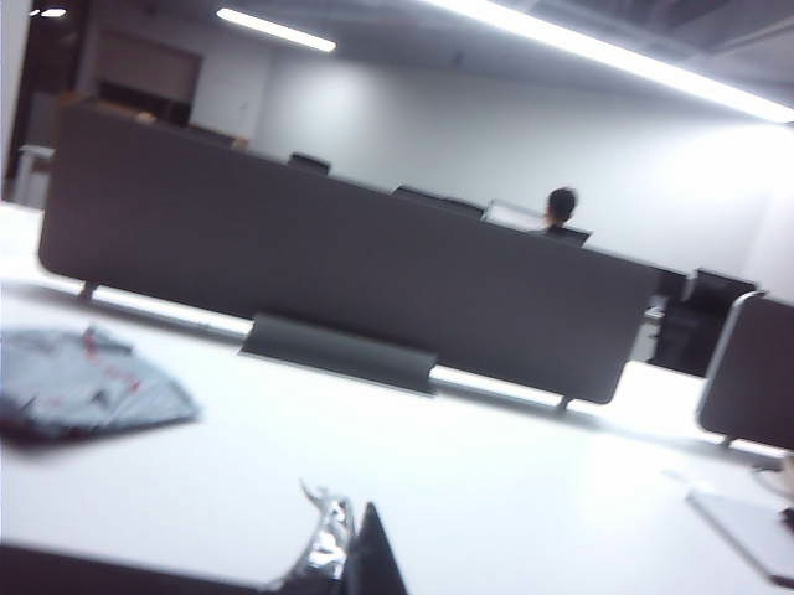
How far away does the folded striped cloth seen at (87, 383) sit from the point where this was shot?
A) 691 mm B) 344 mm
A) 691 mm
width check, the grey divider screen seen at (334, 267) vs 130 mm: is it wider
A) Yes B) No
A) Yes
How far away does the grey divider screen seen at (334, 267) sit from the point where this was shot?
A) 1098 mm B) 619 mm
A) 1098 mm
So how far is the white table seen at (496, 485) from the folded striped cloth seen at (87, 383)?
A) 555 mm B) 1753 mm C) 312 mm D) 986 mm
A) 555 mm
